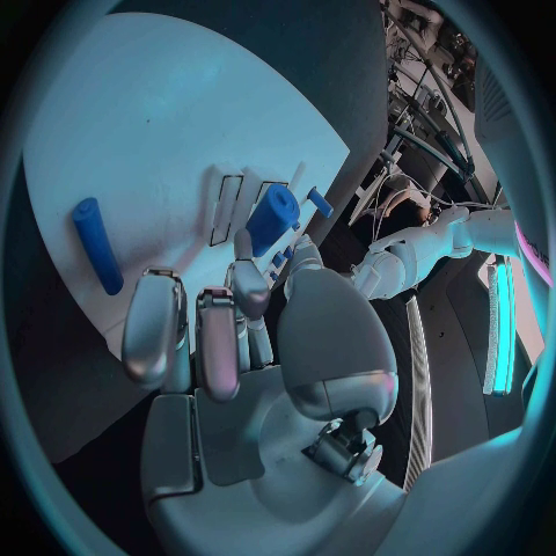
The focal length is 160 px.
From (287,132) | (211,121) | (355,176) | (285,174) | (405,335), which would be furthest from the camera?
(405,335)

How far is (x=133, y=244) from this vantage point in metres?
0.077

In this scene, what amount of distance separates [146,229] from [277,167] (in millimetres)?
123

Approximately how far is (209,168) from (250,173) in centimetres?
3.4

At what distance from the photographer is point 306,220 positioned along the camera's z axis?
0.315m

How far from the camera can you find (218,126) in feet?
0.245

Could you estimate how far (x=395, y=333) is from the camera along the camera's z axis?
167.4 centimetres

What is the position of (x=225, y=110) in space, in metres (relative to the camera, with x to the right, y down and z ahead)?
(-0.029, -0.079, 0.070)

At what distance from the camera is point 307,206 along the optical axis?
26.1cm

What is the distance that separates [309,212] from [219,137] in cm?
24.4

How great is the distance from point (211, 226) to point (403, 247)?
0.406m

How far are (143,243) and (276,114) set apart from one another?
123 mm

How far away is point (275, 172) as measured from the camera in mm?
138

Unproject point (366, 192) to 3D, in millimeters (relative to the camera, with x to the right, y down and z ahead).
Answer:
(887, -641, 1250)

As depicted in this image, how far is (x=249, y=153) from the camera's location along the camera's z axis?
0.106 metres

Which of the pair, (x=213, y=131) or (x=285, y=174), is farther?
(x=285, y=174)

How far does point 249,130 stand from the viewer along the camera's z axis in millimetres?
91

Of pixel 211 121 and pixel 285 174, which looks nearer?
pixel 211 121

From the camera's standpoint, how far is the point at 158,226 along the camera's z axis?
0.086 metres

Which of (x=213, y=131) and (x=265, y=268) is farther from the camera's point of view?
(x=265, y=268)

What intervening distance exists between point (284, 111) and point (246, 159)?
0.045 metres

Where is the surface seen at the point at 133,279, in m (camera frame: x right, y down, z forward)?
(-0.107, 0.002, 0.091)

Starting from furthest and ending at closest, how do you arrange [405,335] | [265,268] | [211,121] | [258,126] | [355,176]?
[405,335] > [355,176] > [265,268] > [258,126] > [211,121]
